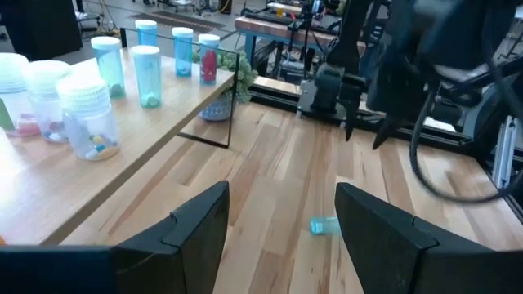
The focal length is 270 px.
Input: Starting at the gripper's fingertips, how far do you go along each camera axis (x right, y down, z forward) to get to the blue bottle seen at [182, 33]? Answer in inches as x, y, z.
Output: -4.6, -6.8, 9.4
